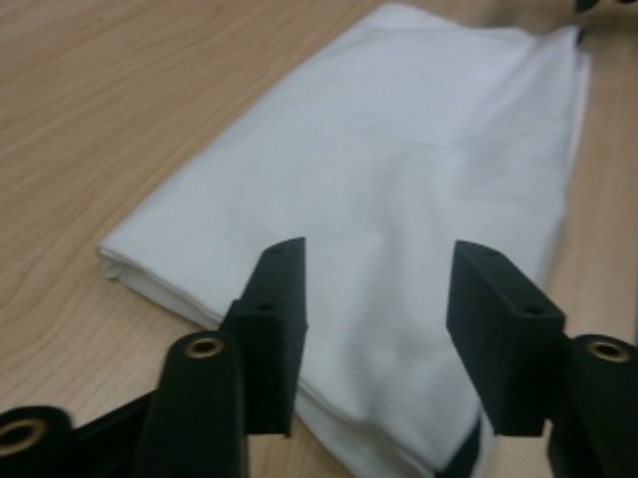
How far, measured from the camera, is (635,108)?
0.303 m

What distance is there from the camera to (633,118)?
0.965 ft

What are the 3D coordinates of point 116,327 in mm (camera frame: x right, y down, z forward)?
(-82, 36, 179)

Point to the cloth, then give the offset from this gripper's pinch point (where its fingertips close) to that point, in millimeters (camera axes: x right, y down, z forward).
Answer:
(383, 200), offset (17, -26, 96)

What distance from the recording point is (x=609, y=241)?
0.718ft

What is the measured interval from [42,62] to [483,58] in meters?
0.308

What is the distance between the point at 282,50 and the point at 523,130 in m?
0.188

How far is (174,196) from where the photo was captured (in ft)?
0.665

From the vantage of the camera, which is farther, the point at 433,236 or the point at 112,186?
the point at 112,186

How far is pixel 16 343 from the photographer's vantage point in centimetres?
17.3

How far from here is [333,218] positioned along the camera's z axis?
205mm

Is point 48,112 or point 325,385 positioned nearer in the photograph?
point 325,385

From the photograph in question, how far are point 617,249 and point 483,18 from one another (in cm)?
26.9

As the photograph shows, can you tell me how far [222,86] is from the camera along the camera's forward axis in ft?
0.975

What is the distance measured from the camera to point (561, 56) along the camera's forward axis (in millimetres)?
310

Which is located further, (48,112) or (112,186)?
(48,112)

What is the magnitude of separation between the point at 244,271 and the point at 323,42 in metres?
0.233

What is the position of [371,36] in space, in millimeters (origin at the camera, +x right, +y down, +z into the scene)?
(40, -152, 324)
